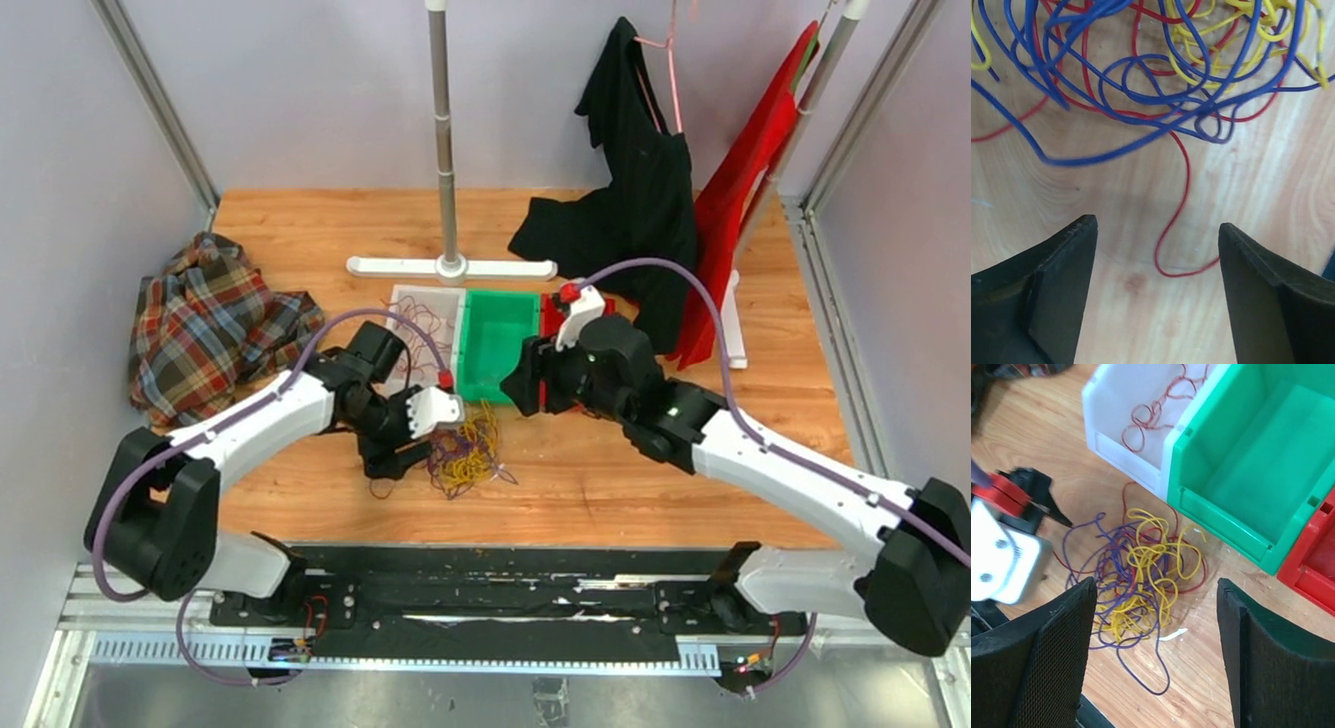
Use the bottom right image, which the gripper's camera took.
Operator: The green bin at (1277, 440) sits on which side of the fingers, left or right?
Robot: right
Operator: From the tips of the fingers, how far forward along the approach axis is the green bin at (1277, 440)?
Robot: 8 in
